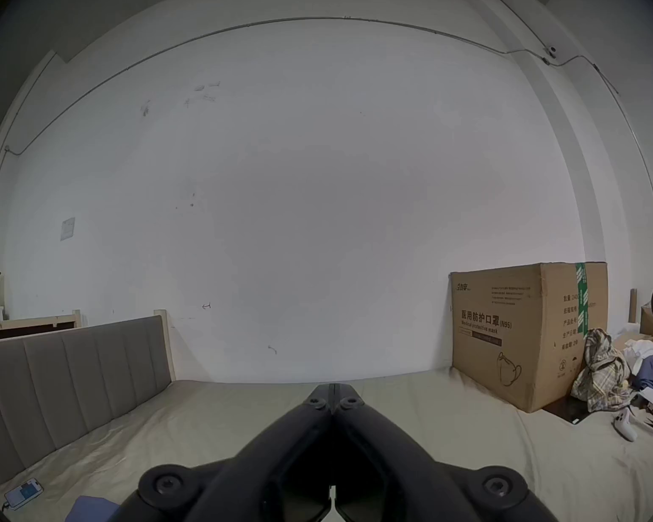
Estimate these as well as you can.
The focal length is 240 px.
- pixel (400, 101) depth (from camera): 125 centimeters.
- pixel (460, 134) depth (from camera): 122 centimeters.
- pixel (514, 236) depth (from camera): 116 centimeters.
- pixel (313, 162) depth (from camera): 119 centimeters.
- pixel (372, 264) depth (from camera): 114 centimeters.
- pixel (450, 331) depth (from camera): 111 centimeters.
